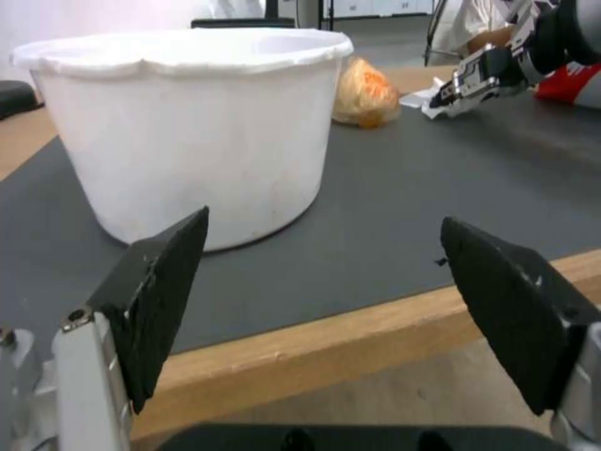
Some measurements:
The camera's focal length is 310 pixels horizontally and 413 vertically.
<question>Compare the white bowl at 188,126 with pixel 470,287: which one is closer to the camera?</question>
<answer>pixel 470,287</answer>
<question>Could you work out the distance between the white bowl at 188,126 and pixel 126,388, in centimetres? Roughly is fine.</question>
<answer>approx. 10 centimetres</answer>
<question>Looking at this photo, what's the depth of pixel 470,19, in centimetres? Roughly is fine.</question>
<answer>approx. 194 centimetres</answer>
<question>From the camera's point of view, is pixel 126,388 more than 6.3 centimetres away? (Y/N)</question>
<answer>Y</answer>
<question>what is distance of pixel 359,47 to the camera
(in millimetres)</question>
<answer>approx. 2959 millimetres</answer>
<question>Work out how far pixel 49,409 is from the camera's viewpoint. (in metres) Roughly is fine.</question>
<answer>approx. 0.07 metres</answer>
